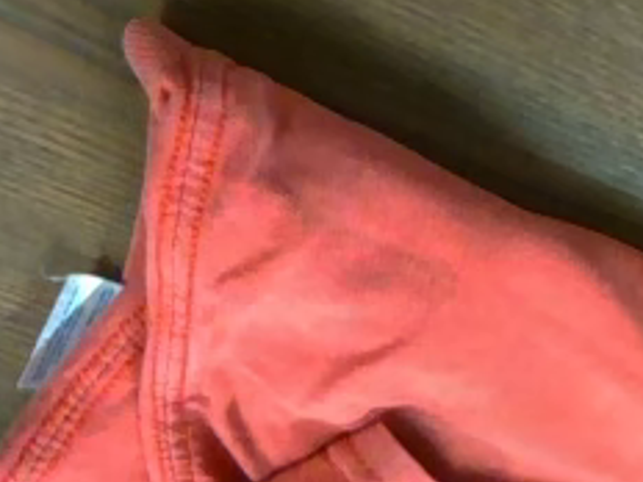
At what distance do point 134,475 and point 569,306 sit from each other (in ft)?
0.366

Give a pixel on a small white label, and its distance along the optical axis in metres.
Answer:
(70, 328), 0.223 metres

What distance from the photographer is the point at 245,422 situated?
0.214 metres

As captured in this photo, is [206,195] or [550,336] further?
[550,336]

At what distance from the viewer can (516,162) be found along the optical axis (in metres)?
0.218

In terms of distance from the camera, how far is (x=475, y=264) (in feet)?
0.657

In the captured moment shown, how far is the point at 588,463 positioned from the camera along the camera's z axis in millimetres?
228

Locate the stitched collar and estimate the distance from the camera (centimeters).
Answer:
[170, 256], 19.1 centimeters

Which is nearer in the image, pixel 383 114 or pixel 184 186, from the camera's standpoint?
pixel 184 186

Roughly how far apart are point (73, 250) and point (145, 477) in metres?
0.057

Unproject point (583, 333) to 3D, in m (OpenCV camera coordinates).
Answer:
(0.062, 0.022, 0.210)

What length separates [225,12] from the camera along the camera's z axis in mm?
200

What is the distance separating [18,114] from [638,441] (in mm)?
169

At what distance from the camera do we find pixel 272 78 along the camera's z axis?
0.206 m

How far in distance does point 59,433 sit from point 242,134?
0.291 ft

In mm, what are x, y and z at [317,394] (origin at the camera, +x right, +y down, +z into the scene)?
(-1, 35, 210)

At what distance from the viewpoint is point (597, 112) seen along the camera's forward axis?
214 millimetres

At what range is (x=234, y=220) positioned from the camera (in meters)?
0.189
